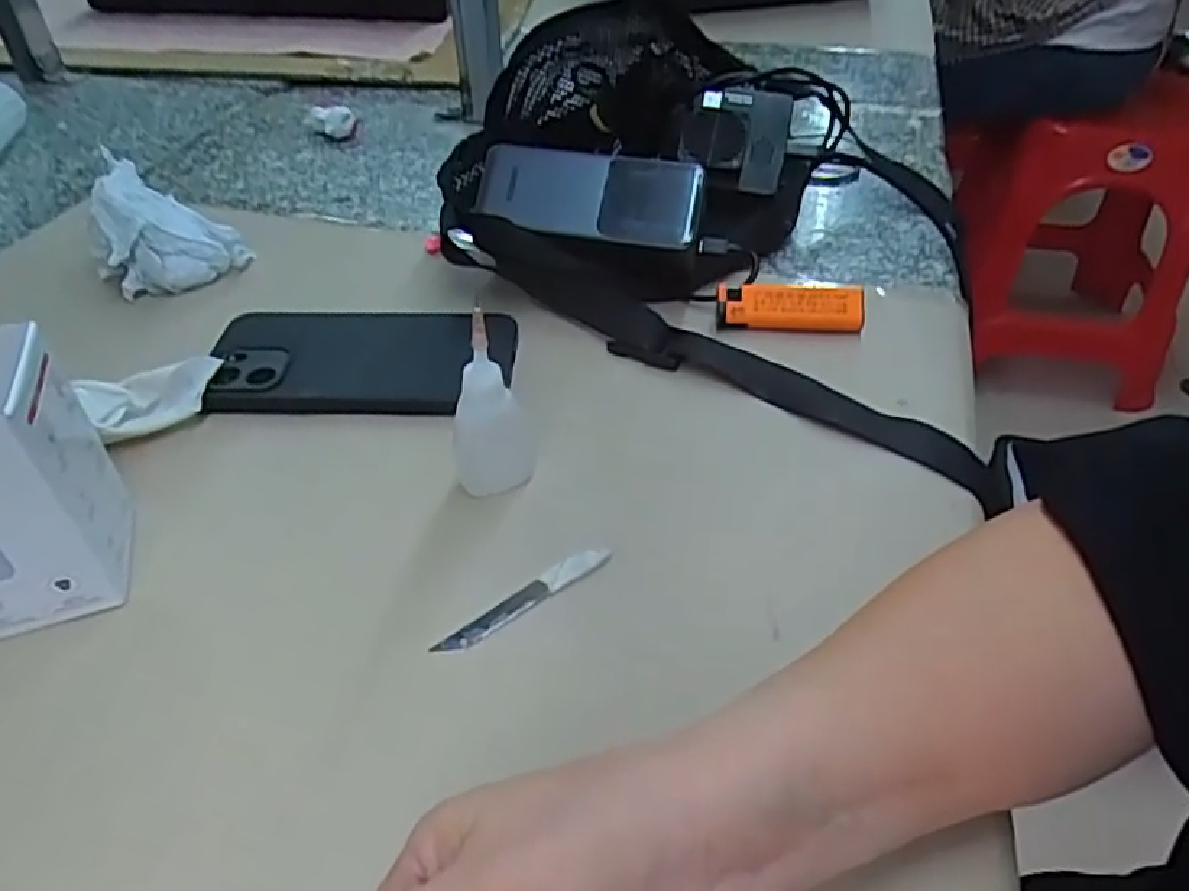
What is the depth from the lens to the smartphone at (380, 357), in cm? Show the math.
Opposite edges: (210, 355), (516, 355)
True size parallel to the image plane ≈ 16.4 cm
Size in the image = 516 − 210 = 306 px
Focal length ≈ 840 px
Distance from the camera = focal length × true size / size in the image = 840 × 16.4 / 306 = 45.0 cm
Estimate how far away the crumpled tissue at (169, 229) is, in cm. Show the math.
Opposite edges: (101, 154), (254, 255)
True size parallel to the image plane ≈ 11.6 cm
Size in the image = √((254 − 101)² + (255 − 154)²) = 183 px
Distance from the camera = focal length × true size / size in the image = 840 × 11.6 / 183 = 53.2 cm
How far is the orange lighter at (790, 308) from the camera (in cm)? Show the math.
Opposite edges: (717, 305), (864, 310)
True size parallel to the image plane ≈ 8.2 cm
Size in the image = √((864 − 717)² + (310 − 305)²) = 147 px
Distance from the camera = focal length × true size / size in the image = 840 × 8.2 / 147 = 46.9 cm
